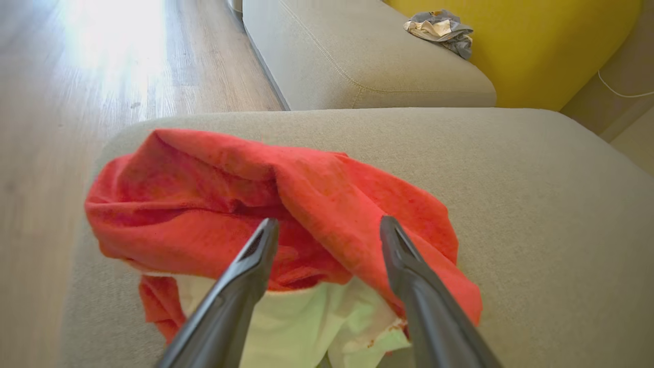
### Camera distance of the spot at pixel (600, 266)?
29.3 centimeters.

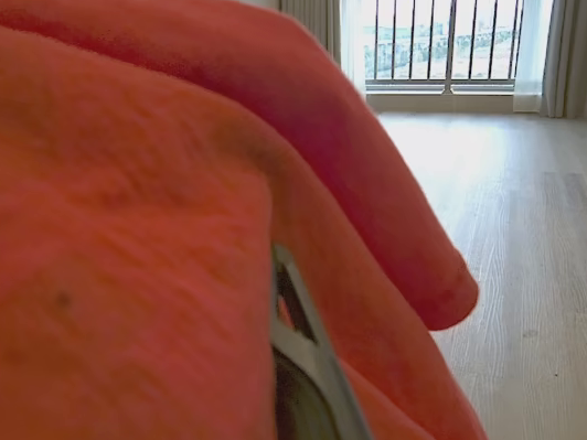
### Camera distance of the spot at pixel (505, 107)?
333.2 centimeters.

